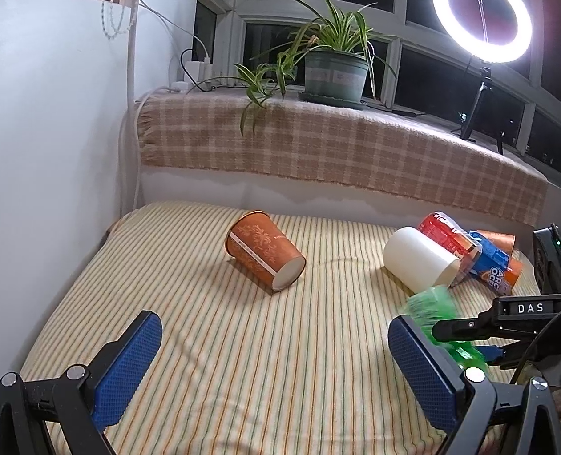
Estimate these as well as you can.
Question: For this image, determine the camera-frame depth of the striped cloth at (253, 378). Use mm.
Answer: 218 mm

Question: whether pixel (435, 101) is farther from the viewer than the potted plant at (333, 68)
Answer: Yes

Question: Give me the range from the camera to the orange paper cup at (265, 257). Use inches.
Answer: 11.9 in

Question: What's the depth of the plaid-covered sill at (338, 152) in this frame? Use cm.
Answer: 45.8 cm

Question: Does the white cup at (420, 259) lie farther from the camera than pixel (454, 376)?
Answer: Yes

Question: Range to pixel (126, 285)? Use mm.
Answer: 294 mm

